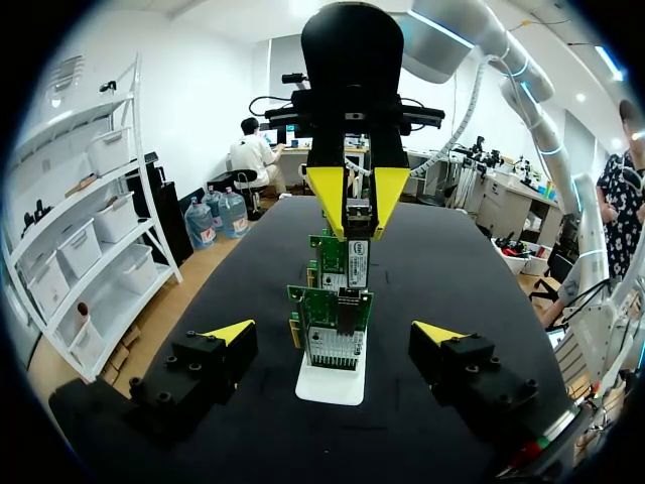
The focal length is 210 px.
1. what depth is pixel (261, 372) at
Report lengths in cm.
approximately 22.8 centimetres
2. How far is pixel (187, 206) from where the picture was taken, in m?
approximately 1.906 metres
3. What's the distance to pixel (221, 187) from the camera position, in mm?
approximately 2020 millimetres
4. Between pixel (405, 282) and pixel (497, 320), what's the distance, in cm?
approximately 19.9 centimetres
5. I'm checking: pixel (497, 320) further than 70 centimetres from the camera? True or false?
false
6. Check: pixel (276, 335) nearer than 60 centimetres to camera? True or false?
true
